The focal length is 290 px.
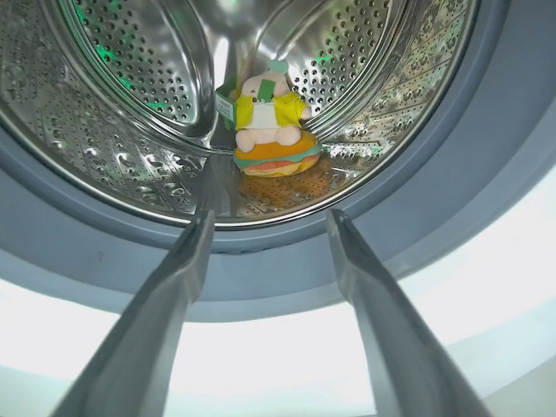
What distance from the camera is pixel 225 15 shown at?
15.20 inches

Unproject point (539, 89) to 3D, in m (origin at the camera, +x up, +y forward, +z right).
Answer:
(0.051, 0.115, 0.111)

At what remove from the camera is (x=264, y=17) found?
39.1 centimetres

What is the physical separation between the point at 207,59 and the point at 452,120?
379 millimetres

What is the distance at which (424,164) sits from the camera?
0.17 metres

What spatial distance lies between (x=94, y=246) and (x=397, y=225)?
213 mm

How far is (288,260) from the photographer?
0.22m

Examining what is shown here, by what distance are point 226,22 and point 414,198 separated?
0.38 m

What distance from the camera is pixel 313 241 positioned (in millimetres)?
225

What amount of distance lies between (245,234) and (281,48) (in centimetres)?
32.1

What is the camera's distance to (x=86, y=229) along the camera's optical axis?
214mm

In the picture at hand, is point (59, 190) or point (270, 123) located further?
point (270, 123)

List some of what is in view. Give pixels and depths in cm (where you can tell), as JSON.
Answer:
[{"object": "plush toy", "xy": [273, 147], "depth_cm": 44.8}, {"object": "shiny drum", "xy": [99, 132]}]

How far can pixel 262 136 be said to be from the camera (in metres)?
0.45

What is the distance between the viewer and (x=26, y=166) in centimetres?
20.1

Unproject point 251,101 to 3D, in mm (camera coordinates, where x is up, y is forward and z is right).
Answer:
(167, 436, -42)

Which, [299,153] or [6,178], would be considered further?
[299,153]

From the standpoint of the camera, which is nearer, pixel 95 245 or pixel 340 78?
pixel 95 245
